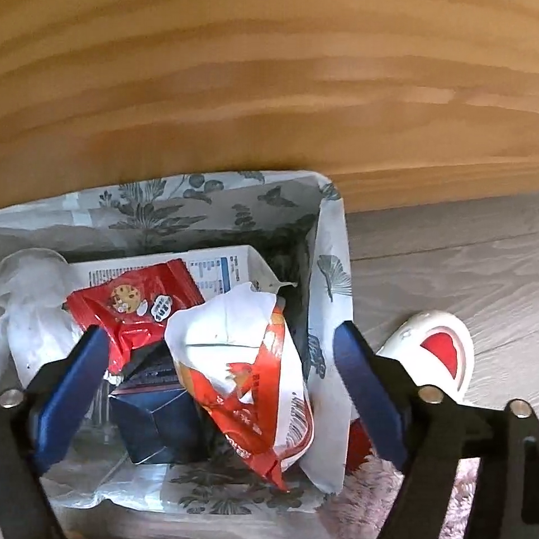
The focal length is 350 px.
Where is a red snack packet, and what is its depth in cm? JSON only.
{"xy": [133, 307], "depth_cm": 25.3}
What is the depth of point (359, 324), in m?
0.35
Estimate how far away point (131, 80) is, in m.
0.11
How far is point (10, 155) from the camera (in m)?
0.14
